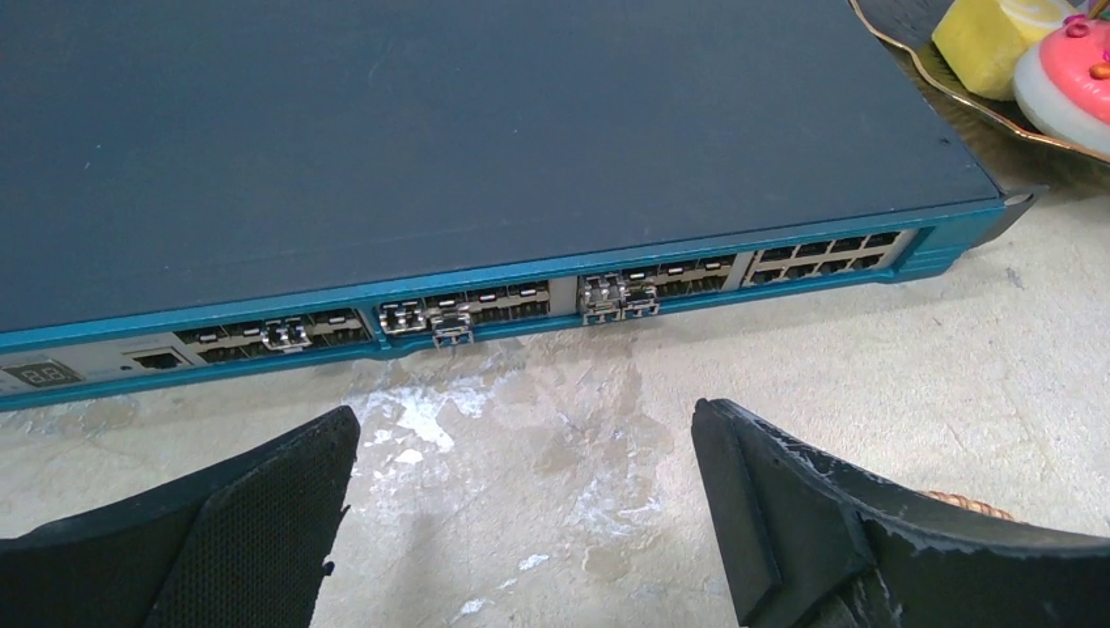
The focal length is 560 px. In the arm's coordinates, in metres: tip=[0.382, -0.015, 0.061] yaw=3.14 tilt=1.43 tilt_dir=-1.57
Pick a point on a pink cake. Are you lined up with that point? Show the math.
Pink cake: at (1067, 79)
Going straight down, the gripper lands at: (540, 476)
Gap right in the image ≈ 0.213 m
Gap up in the image ≈ 0.146 m
Image right, in the arm's axes = (cos(yaw), sin(yaw)) = (cos(3.14), sin(3.14)) = (-1.000, 0.002)
Image up, in the arm's axes = (-sin(yaw), cos(yaw)) = (-0.002, -1.000)
Move = gap right × image right + gap up × image up = 0.213 × (-1.000, 0.002) + 0.146 × (-0.002, -1.000) = (-0.213, -0.146) m
Goal = tip + move = (0.382, -0.015) + (-0.213, -0.146) = (0.169, -0.161) m
Distance to move = √((-0.213)² + (-0.146)²) = 0.258 m
Lined up (within 0.02 m)? 0.258 ≥ 0.02, so no
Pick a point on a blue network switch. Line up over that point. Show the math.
Blue network switch: at (460, 145)
Going straight down, the gripper lands at: (540, 476)
Gap right in the image ≈ -0.031 m
Gap up in the image ≈ 0.112 m
Image right, in the arm's axes = (cos(yaw), sin(yaw)) = (cos(3.14), sin(3.14)) = (-1.000, 0.002)
Image up, in the arm's axes = (-sin(yaw), cos(yaw)) = (-0.002, -1.000)
Move = gap right × image right + gap up × image up = -0.031 × (-1.000, 0.002) + 0.112 × (-0.002, -1.000) = (0.031, -0.112) m
Goal = tip + move = (0.382, -0.015) + (0.031, -0.112) = (0.413, -0.127) m
Distance to move = √(0.031² + (-0.112)²) = 0.116 m
Already lined up (within 0.02 m)? 0.116 ≥ 0.02, so no
